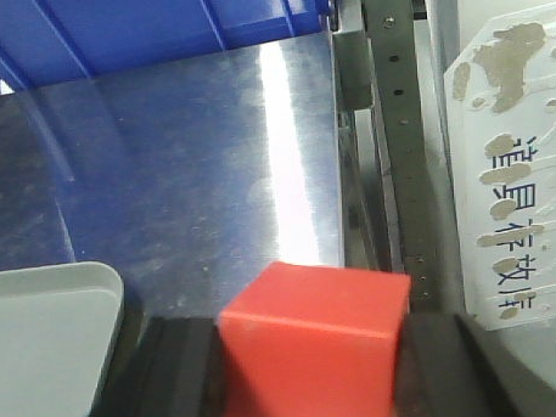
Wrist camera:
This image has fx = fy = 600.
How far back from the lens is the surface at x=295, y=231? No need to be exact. 38 cm
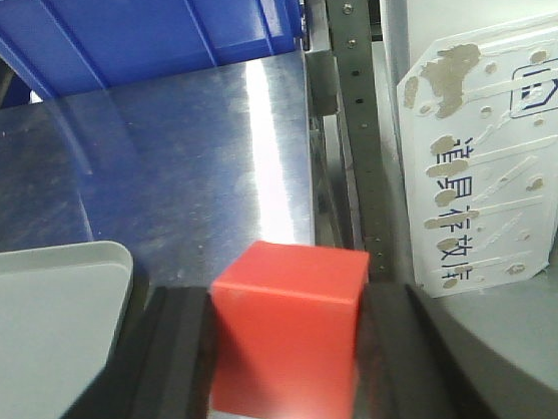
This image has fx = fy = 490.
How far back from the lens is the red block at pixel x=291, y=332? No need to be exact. 11 cm
